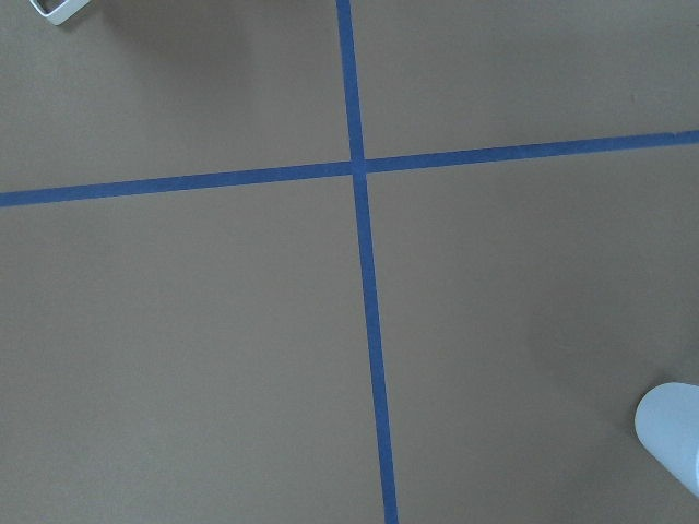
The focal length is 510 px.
The camera is separated from the spot at (357, 326) by 37.5 centimetres.
From where the picture was taken, the spot at (356, 165) is about 36.9 centimetres away.
From the look of it, the spot at (131, 129) is 36.5 centimetres from the camera.
